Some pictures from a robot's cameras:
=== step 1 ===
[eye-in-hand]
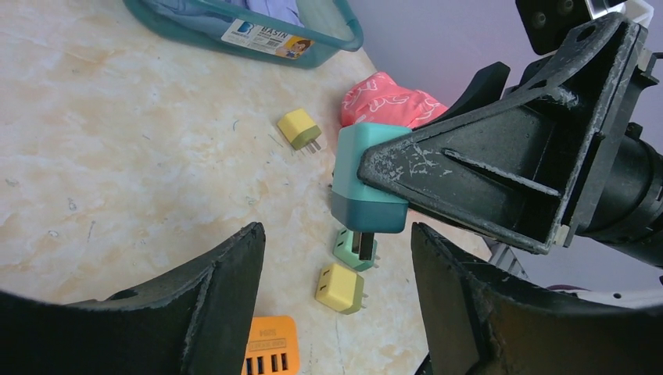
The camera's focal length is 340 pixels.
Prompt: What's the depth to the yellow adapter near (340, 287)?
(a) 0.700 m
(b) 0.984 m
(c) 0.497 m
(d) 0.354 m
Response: (d)

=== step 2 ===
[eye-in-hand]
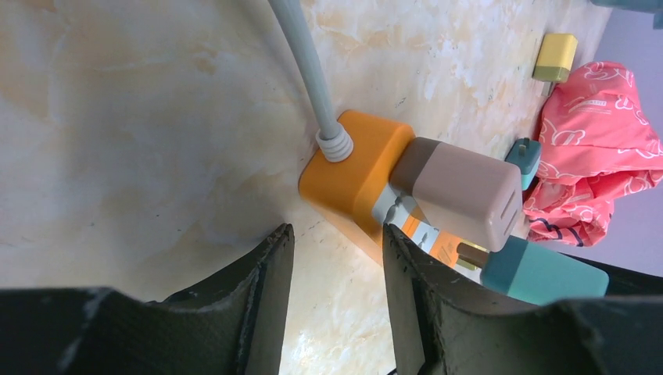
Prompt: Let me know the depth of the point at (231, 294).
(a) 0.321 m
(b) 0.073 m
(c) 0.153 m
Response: (b)

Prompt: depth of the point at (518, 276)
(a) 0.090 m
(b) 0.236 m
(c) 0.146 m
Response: (c)

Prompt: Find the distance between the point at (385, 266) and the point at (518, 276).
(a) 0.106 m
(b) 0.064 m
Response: (b)

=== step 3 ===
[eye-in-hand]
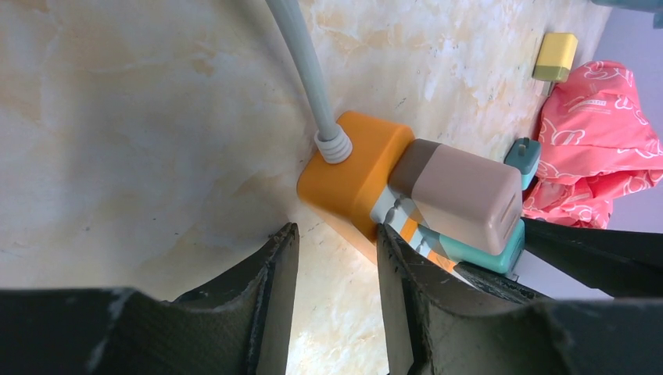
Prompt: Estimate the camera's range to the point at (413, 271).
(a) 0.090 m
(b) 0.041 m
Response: (a)

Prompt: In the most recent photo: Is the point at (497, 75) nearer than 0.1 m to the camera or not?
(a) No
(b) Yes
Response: (a)

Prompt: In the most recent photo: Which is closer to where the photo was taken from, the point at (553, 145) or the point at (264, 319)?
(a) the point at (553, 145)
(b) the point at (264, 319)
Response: (b)

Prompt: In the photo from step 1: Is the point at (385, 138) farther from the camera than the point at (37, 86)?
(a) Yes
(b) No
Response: (b)

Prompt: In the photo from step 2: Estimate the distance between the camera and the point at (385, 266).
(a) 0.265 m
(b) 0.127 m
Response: (b)

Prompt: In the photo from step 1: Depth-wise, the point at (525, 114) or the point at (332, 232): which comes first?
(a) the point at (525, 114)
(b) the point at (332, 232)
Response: (a)

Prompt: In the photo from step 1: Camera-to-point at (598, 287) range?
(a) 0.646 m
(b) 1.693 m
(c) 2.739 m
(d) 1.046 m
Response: (a)

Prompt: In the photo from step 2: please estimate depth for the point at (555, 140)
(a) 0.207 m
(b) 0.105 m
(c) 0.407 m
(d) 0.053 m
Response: (c)

